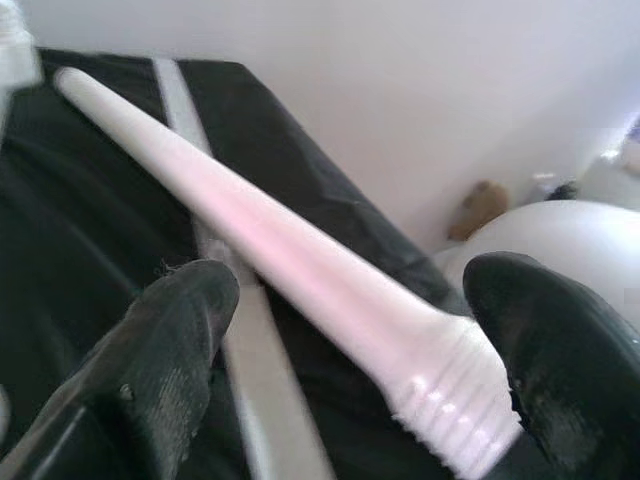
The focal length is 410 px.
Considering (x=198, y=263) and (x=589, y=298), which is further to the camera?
(x=198, y=263)

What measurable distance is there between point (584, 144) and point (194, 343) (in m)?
0.92

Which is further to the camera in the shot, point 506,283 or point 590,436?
point 506,283

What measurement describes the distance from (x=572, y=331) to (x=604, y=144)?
932 mm

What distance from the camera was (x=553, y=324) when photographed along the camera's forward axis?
0.07 metres

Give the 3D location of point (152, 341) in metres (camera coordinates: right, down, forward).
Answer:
(-0.026, 0.017, 0.063)

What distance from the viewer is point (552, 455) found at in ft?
0.22

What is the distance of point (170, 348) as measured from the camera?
0.216 ft

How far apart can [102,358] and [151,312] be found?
0.035ft

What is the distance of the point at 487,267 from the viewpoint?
0.299 feet

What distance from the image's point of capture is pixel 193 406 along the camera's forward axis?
0.235 feet

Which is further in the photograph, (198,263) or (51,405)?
(198,263)

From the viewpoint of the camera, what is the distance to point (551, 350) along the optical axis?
0.225 feet

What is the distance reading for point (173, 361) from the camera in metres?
0.07

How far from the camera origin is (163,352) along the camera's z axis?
0.06m

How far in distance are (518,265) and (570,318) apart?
0.068 ft

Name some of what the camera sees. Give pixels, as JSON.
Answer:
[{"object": "loose white tapered leg", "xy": [299, 256]}]

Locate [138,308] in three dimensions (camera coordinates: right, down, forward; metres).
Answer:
(-0.033, 0.013, 0.073)
